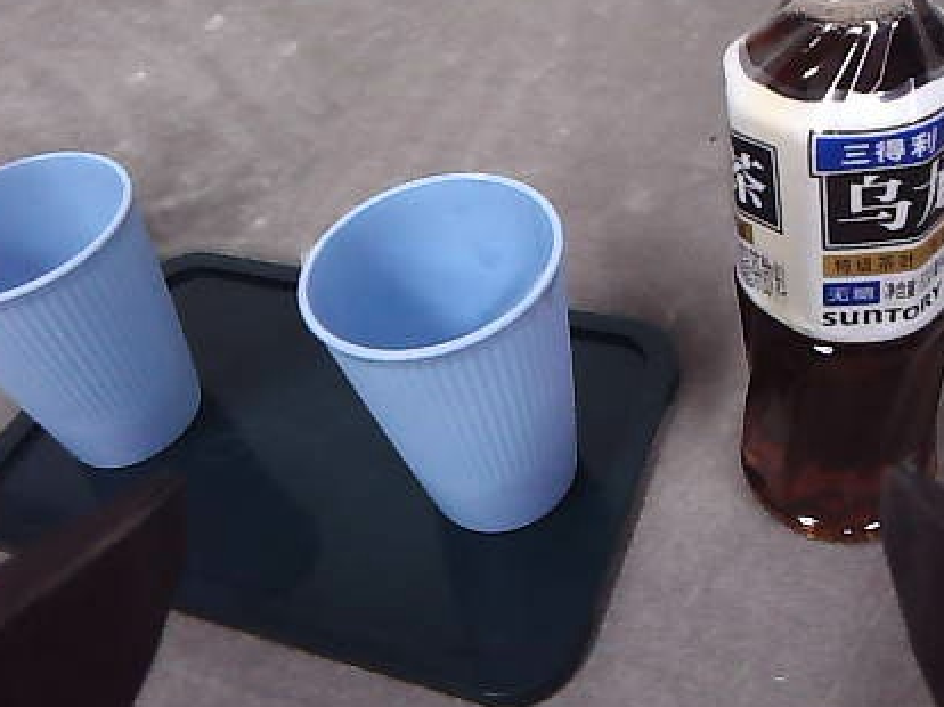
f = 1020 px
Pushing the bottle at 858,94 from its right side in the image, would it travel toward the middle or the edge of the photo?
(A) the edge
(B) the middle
(B)

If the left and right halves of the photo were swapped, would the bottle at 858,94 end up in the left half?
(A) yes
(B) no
(A)

